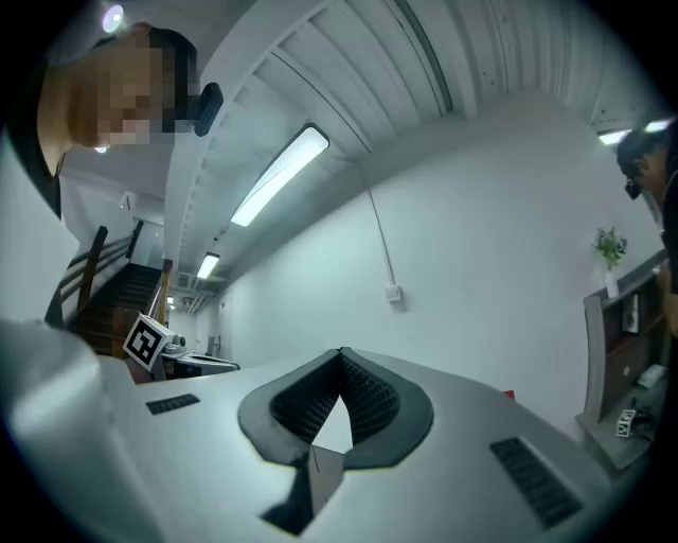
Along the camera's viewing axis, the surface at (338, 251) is 4.2 ft out.
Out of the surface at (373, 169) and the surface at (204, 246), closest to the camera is the surface at (373, 169).
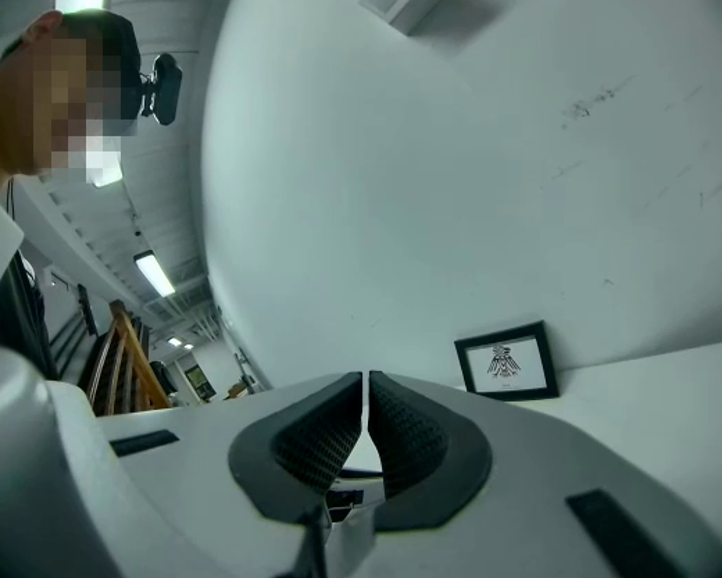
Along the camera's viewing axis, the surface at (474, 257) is 0.9 ft out.
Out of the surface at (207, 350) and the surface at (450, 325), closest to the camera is the surface at (450, 325).
